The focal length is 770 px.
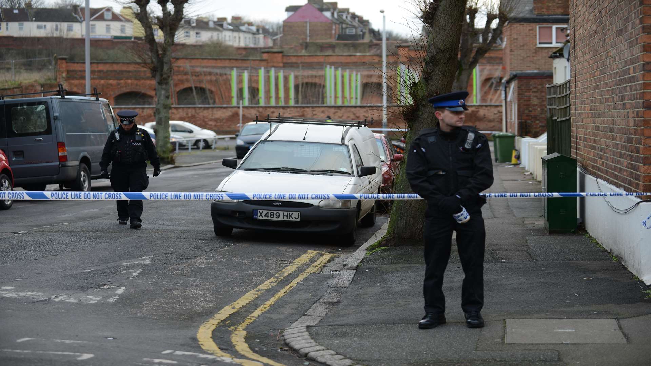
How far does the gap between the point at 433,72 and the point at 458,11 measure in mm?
813

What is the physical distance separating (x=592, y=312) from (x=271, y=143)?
269 inches

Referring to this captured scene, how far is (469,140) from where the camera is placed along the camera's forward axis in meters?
5.75

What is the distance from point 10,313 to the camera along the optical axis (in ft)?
20.7

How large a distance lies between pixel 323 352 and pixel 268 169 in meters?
6.23

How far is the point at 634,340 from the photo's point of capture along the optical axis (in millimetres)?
5262

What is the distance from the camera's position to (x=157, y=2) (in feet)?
92.6

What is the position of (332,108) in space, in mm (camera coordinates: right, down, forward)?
(514, -5764, 59938)

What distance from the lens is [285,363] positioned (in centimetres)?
525

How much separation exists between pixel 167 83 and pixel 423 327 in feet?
81.1

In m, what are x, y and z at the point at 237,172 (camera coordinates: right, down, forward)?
(-1.29, -0.16, 11.30)

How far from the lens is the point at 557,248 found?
30.0 ft

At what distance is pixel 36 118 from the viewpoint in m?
16.4

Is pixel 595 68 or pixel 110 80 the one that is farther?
pixel 110 80

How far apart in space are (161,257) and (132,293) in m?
1.99

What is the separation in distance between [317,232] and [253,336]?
14.4ft

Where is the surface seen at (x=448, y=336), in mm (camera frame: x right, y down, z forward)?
(897, 1120, 5625)

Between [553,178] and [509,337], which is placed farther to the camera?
[553,178]

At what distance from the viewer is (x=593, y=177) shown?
31.8 ft

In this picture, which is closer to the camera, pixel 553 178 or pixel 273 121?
pixel 553 178

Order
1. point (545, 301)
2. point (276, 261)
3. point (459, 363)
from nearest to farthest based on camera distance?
1. point (459, 363)
2. point (545, 301)
3. point (276, 261)

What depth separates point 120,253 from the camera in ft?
30.8

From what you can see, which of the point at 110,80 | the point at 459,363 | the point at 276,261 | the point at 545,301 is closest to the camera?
the point at 459,363
